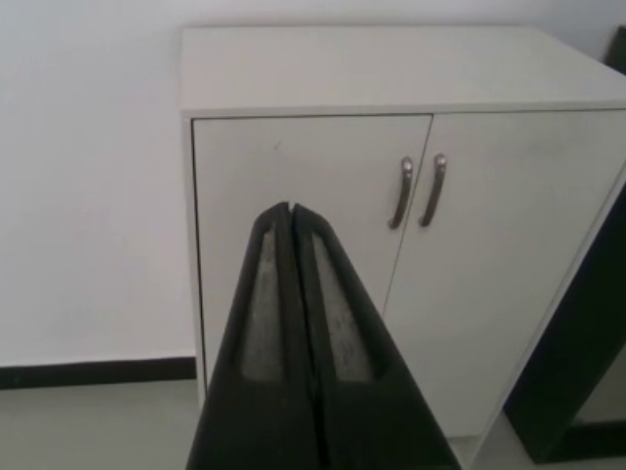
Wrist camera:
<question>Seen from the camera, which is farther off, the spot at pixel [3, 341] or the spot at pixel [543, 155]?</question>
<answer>the spot at pixel [3, 341]</answer>
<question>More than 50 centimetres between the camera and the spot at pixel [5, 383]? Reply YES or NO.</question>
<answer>YES</answer>
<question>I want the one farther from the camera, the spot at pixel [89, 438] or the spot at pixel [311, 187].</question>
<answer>the spot at pixel [89, 438]</answer>
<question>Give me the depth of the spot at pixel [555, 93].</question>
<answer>64.1 centimetres</answer>
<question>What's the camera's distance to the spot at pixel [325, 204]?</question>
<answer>63.2 centimetres</answer>
